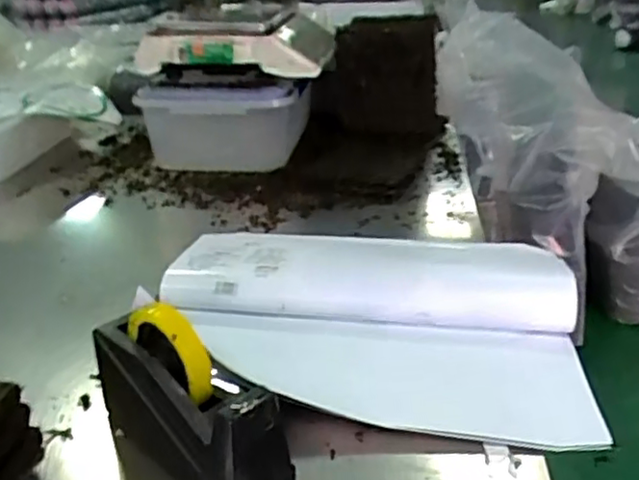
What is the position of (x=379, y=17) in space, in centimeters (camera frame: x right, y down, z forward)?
(14.0, -51.6, 152.9)

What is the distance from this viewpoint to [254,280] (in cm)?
77.1

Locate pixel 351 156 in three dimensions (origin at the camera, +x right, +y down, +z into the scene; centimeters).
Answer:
(5.9, -15.2, 120.0)

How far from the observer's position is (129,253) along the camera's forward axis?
1.089 m

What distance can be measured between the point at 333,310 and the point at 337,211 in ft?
1.060

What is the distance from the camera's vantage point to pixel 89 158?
1.354 metres

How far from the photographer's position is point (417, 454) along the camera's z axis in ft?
1.894

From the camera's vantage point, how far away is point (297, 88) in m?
1.176

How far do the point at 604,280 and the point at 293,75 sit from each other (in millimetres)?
1029

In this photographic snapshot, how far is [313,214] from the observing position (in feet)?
3.372

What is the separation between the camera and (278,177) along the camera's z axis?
3.822ft

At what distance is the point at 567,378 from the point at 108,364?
1.463ft

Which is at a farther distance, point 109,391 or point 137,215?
point 137,215

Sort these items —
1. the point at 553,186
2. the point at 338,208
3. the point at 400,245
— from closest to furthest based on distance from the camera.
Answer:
the point at 400,245 → the point at 338,208 → the point at 553,186

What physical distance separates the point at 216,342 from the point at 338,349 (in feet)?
0.445

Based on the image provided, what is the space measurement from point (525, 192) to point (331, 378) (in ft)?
3.258

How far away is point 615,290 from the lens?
5.642ft

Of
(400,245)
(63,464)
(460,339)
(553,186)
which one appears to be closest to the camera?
(63,464)

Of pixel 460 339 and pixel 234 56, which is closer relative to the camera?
pixel 460 339

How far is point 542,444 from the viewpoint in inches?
22.48

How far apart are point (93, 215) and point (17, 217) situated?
0.194 m

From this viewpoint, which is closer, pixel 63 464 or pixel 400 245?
pixel 63 464

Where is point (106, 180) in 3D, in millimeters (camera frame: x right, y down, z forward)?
(-394, -109, 1214)
